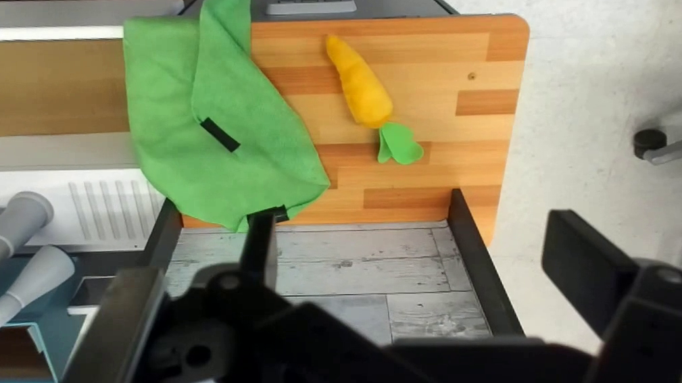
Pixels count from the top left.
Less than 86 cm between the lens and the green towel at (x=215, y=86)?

Yes

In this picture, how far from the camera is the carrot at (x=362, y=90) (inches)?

20 in

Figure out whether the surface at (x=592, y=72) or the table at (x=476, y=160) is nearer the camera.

The table at (x=476, y=160)

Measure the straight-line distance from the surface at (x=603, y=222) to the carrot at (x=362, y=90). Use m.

1.07 m

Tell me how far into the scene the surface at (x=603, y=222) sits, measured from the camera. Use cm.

132 cm

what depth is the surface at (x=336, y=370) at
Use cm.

8 cm

